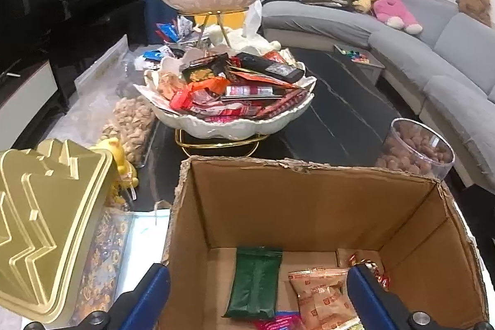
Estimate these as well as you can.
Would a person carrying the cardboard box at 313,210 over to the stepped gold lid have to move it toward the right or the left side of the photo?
left
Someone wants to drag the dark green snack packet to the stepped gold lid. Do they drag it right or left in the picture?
left
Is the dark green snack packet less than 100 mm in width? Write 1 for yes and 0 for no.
1
